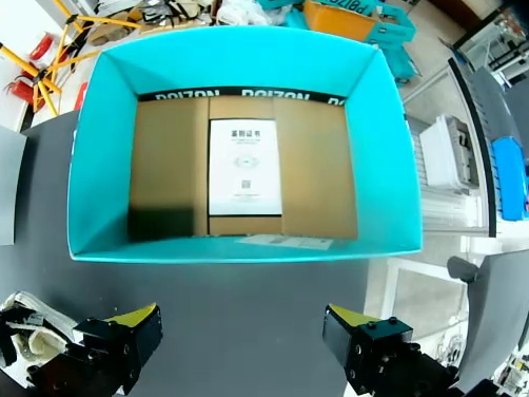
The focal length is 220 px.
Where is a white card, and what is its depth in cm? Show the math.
Location: (245, 168)
Edges: (209, 167), (279, 167)
Size in the image = 279 - 209 = 70 px
Real size ≈ 11.3 cm
Distance from the camera = focal length · real size / size in the image = 220 · 11.3 / 70 = 35.5 cm
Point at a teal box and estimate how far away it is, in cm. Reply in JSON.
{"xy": [139, 70], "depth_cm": 24.7}
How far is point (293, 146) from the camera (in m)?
0.34
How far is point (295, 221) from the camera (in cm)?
34.6
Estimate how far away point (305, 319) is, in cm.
35.4
